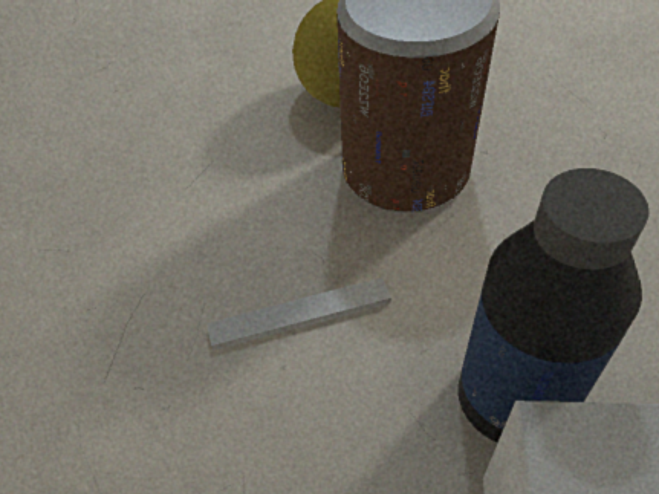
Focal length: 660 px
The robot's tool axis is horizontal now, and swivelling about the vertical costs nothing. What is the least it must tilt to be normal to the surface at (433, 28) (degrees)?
90
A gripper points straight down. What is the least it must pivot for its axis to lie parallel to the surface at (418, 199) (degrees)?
0
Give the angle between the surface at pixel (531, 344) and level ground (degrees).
90
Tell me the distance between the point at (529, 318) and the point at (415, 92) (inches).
5.1
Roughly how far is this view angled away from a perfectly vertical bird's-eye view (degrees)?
39
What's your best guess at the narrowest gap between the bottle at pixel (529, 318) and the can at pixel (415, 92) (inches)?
3.5
